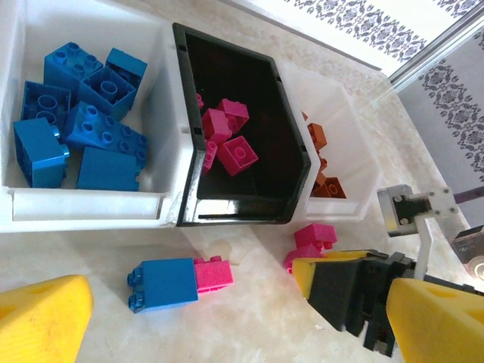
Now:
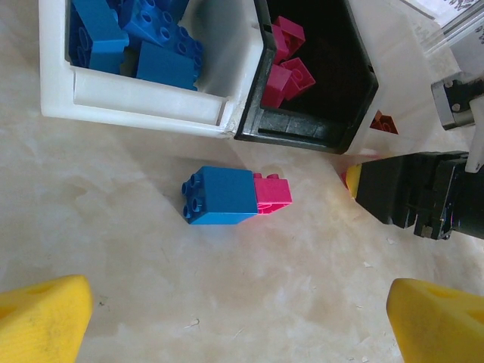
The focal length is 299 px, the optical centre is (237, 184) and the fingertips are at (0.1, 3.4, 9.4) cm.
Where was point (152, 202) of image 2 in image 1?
[98, 297]
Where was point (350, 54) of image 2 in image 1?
[286, 133]
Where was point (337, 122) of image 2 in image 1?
[277, 197]
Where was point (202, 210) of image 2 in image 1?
[143, 304]
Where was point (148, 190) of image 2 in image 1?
[93, 285]
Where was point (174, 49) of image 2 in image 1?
[117, 149]
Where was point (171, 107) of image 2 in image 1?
[111, 209]
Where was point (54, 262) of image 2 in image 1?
out of view
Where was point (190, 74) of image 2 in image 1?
[132, 171]
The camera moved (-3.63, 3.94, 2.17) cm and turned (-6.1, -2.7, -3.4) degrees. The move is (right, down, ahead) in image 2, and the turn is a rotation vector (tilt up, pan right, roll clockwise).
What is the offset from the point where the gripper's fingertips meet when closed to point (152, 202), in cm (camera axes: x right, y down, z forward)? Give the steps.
Same point in image 1: (98, 297)
Lens distortion: small
With the camera's turn undone = (98, 297) rotated by (6.1, 2.7, 3.4) degrees = (114, 253)
Disparity in y = 253 - 202 = 51 px
Pixels from centre = 253 - 184 = 69 px
Depth = (focal length * move down - pixels from centre * move ahead) / disparity = (299 * 3.94 - 69 * 2.17) / 51 = (1178.06 - 149.73) / 51 = 1028.33 / 51 = 20.2 cm
Right of the camera = (x - centre x) * depth / focal length = (152 - 237) * 20.2 / 299 = -5.7 cm
Down from the camera = (y - centre y) * depth / focal length = (202 - 184) * 20.2 / 299 = 1.2 cm
From the fingertips = (right, down, depth) - fingertips = (-5.7, 1.2, 20.2) - (0.1, 3.4, 9.4) = (-5.8, -2.2, 10.8) cm
Between the fingers? no
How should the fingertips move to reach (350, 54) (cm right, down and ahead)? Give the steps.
Same point in image 1: (286, 133)
Lens distortion: small
With the camera's turn undone = (286, 133) rotated by (6.1, 2.7, 3.4) degrees = (306, 102)
Disparity in y = 102 - 54 = 48 px
Pixels from centre = 102 - 184 = -82 px
Depth = (focal length * move down - pixels from centre * move ahead) / disparity = (299 * 3.94 - (-82) * 2.17) / 48 = (1178.06 - (-177.94)) / 48 = 1356 / 48 = 28.2 cm
Right of the camera ~ 10.9 cm
Down from the camera ~ -12.5 cm
From the fingertips = (right, down, depth) - fingertips = (10.9, -12.5, 28.2) - (0.1, 3.4, 9.4) = (10.8, -15.9, 18.8) cm
Between the fingers? no
